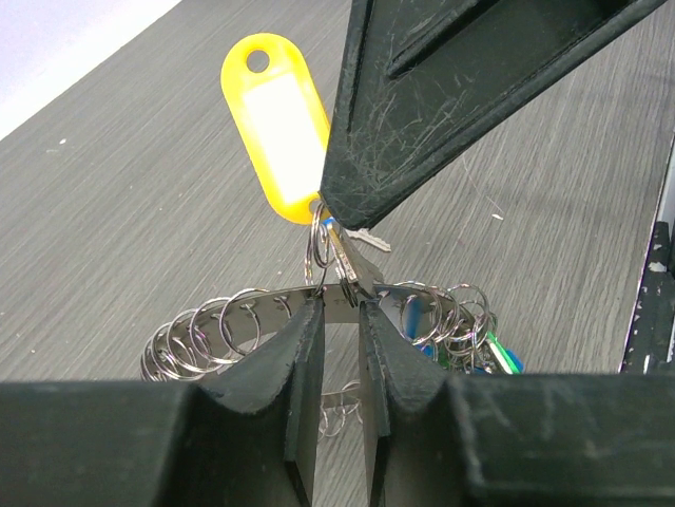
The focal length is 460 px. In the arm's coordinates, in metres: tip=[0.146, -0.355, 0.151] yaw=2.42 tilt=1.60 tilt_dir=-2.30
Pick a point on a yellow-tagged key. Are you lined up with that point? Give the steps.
Yellow-tagged key: at (271, 95)
Where the gripper would land, going straight down: (340, 311)
Offset right in the image ≈ -0.002 m
Offset up in the image ≈ 0.018 m
Image right, in the arm's axes = (cos(yaw), sin(yaw)) = (cos(2.42), sin(2.42)) = (-0.751, 0.661)
Image up, in the arm's axes = (-sin(yaw), cos(yaw)) = (-0.661, -0.751)
Move = offset right · image right + offset up · image up = -0.002 · (-0.751, 0.661) + 0.018 · (-0.661, -0.751) = (-0.010, -0.015) m
Target = tip + move = (0.146, -0.355) + (-0.010, -0.015) = (0.136, -0.370) m
Distance to move = √((-0.010)² + (-0.015)²) = 0.018 m
Lined up (within 0.02 m)? 0.018 < 0.02, so yes
